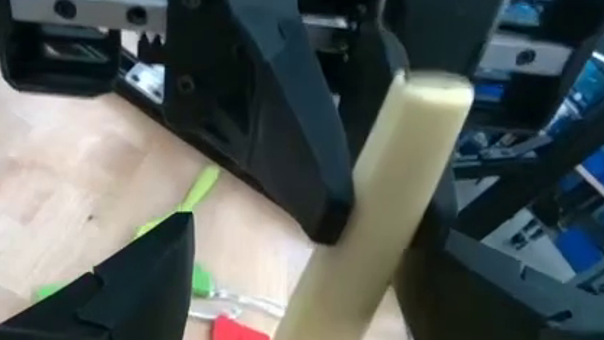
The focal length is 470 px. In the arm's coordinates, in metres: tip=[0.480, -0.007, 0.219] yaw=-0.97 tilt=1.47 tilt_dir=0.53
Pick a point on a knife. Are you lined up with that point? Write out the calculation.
Knife: at (383, 197)
Where the gripper would land, going straight down: (285, 224)
Gap right in the image ~ -0.006 m (measured parallel to the ground, though from here the point appears right of the landing spot)
Gap up in the image ~ -0.028 m (measured parallel to the ground, though from here the point appears above the landing spot)
Image right, in the arm's axes = (cos(yaw), sin(yaw)) = (cos(-0.97), sin(-0.97)) = (0.565, -0.825)
Image up, in the arm's axes = (-sin(yaw), cos(yaw)) = (0.825, 0.565)
Move = gap right * image right + gap up * image up = -0.006 * (0.565, -0.825) + (-0.028) * (0.825, 0.565) = (-0.026, -0.011) m
New position = tip + move = (0.480, -0.007) + (-0.026, -0.011) = (0.454, -0.018) m
Length of the move = sqrt((-0.026)**2 + (-0.011)**2) = 0.028 m
Lined up (within 0.02 m)? 0.028 >= 0.02, so no
